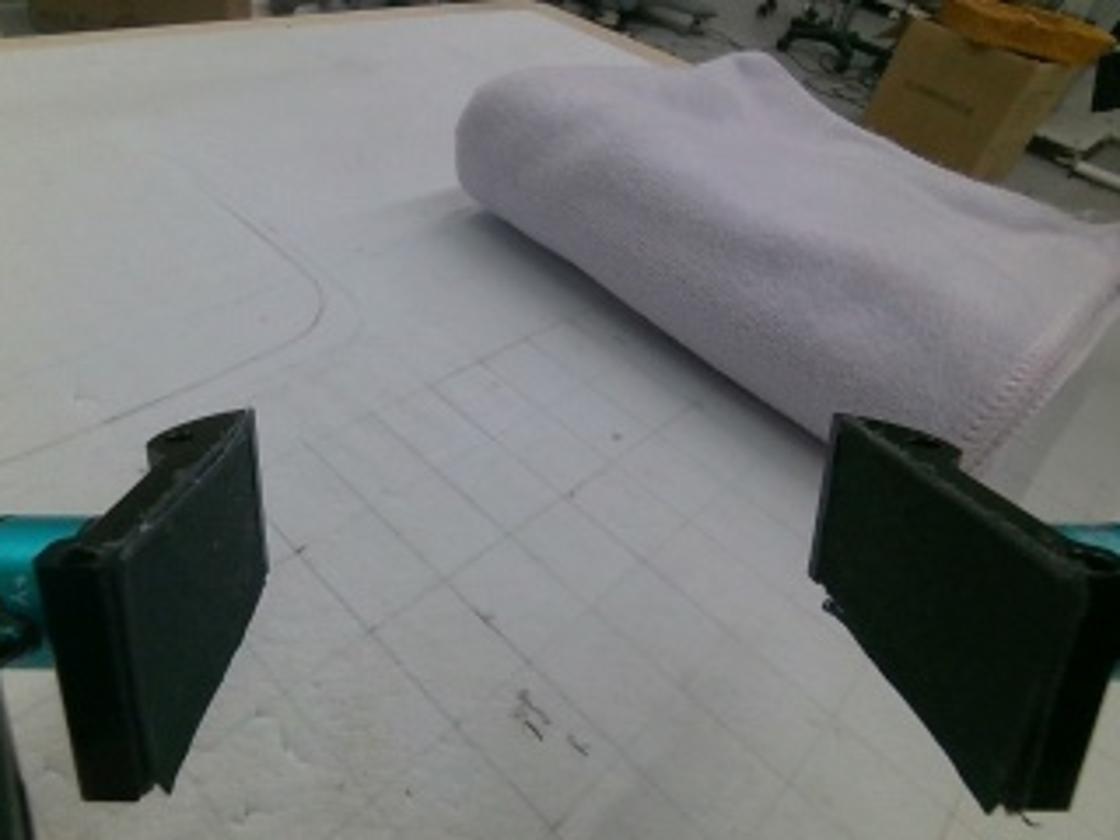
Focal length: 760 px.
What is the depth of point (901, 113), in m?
2.412
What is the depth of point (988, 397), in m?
0.176
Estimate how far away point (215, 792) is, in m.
0.121
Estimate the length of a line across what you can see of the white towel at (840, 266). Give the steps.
True size ≈ 18.5 cm
Endpoints: (469, 104), (1071, 368)
Size in the image = √((1071 − 469)² + (368 − 104)²) = 657 px
